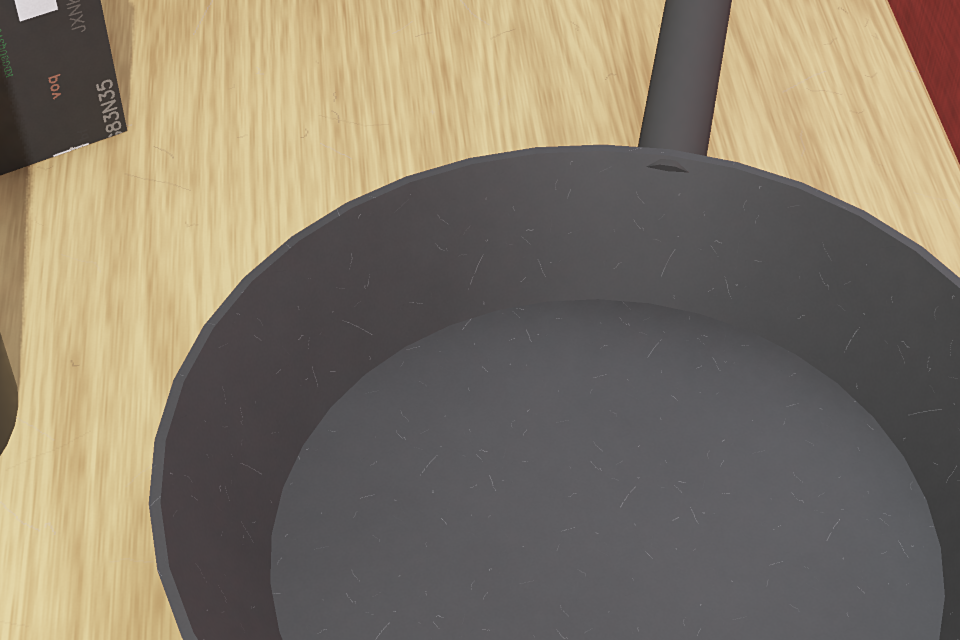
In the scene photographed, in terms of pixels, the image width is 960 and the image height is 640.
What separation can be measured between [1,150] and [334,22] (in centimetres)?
13.7

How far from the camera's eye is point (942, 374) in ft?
1.585

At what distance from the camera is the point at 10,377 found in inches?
19.82

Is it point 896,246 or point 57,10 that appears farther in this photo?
point 57,10

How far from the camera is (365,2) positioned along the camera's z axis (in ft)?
2.126

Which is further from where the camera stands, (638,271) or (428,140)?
(428,140)

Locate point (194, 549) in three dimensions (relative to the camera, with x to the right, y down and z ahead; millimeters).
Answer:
(-73, 59, 433)

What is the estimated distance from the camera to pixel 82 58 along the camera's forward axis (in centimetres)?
56.6

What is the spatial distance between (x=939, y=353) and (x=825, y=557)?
69 mm

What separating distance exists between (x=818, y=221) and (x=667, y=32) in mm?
88

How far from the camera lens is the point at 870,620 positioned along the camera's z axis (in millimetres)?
453

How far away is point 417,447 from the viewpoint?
49.4cm

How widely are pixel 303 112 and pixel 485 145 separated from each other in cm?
6.7

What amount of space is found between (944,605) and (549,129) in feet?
0.739

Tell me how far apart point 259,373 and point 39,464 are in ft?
0.237

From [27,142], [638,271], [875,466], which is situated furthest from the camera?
[27,142]

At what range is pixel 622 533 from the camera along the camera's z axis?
1.552 feet

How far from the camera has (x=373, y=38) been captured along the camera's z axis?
633 millimetres

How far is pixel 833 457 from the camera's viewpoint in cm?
49.1

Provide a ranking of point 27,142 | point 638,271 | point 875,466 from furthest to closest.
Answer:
point 27,142
point 638,271
point 875,466

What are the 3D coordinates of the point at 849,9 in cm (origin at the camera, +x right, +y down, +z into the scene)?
(14.0, -11.8, 64.4)

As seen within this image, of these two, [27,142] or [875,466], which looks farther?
[27,142]

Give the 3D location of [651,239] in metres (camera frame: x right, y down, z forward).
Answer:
(0.053, -0.025, 0.528)
